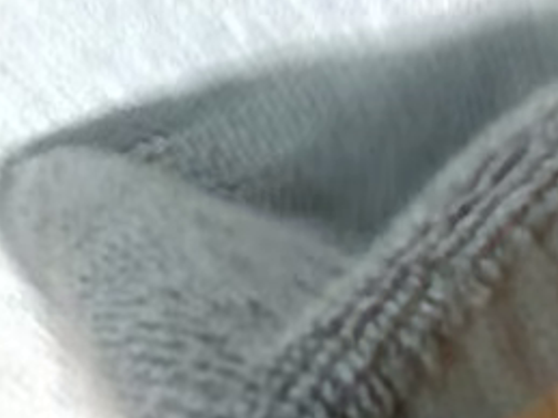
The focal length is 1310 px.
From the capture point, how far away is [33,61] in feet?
1.28

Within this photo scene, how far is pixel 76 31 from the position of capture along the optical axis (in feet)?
1.28

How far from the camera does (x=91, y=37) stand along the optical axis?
0.39 metres

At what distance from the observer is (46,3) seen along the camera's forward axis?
395 millimetres

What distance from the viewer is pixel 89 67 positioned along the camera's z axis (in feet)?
1.26
